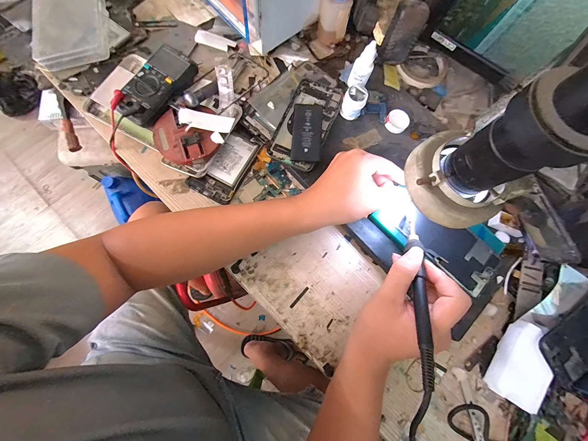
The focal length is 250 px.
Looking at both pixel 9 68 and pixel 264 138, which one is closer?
pixel 264 138

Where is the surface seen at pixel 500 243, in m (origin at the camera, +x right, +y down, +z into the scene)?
(0.292, 0.032, 0.350)

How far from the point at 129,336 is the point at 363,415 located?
17.96 inches

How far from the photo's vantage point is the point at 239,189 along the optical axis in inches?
14.65

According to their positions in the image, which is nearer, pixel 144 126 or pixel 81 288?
pixel 81 288

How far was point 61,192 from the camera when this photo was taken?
1.08m

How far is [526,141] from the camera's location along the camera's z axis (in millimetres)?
158

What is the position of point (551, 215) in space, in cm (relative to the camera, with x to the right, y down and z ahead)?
(38.4, -0.7, 36.9)

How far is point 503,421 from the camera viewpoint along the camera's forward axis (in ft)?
1.07

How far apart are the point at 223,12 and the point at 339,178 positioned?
325 millimetres

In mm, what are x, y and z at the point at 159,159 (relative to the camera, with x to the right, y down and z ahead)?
(-202, -91, 372)

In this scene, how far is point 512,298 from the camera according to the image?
35.8 centimetres

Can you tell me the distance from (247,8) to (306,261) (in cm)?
35.4

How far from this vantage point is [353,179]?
11.32 inches

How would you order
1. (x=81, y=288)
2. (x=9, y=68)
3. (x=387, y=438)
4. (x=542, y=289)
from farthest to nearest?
(x=9, y=68), (x=542, y=289), (x=387, y=438), (x=81, y=288)

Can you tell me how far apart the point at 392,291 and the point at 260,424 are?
1.532 feet

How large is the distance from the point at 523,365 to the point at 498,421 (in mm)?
89

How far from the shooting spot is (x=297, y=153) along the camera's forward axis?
0.36 m

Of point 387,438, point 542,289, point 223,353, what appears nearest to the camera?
point 387,438

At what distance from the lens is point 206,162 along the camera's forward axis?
14.21 inches

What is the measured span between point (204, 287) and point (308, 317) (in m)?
0.75

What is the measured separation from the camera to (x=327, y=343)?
33.5 centimetres

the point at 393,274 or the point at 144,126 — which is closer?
the point at 393,274
